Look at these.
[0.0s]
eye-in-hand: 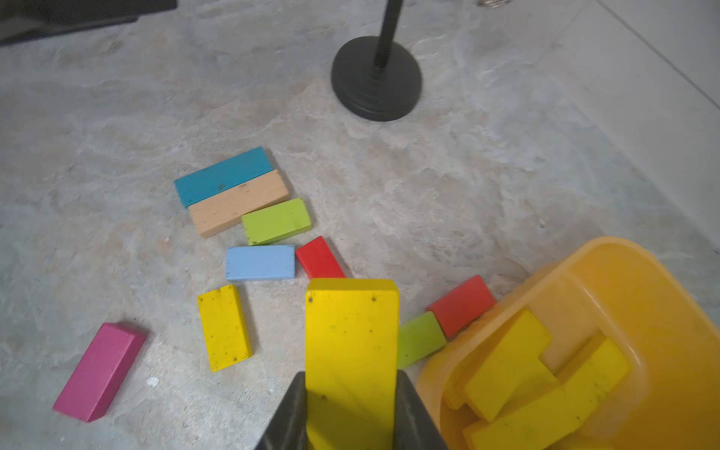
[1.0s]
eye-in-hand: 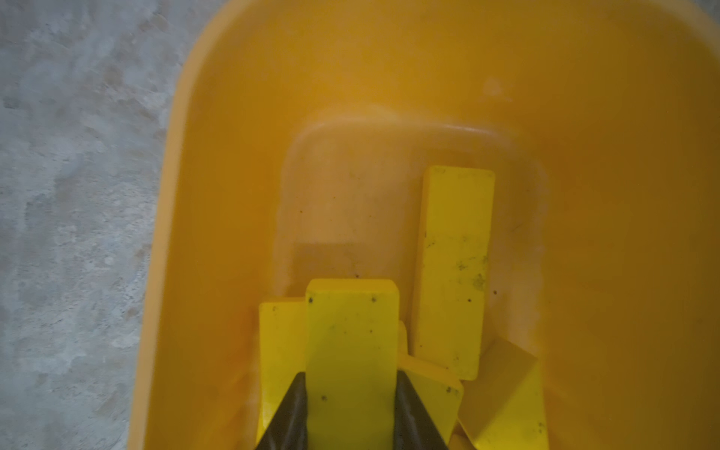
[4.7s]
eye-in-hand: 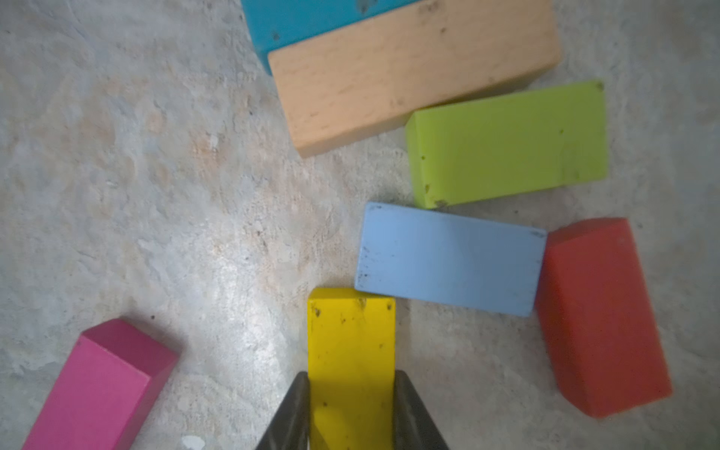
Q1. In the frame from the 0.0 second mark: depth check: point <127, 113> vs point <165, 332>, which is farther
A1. That's point <127, 113>.

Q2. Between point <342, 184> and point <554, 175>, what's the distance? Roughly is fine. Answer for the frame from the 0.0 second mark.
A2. The distance is about 270 mm.

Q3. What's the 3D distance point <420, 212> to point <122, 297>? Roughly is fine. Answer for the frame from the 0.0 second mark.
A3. I get 297 mm.

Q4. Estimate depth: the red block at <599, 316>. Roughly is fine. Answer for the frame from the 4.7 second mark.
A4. 85 mm.

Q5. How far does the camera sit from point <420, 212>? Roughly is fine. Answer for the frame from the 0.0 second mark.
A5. 283 mm from the camera.

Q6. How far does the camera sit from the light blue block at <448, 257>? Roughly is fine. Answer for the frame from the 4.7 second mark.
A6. Somewhere near 84 mm.

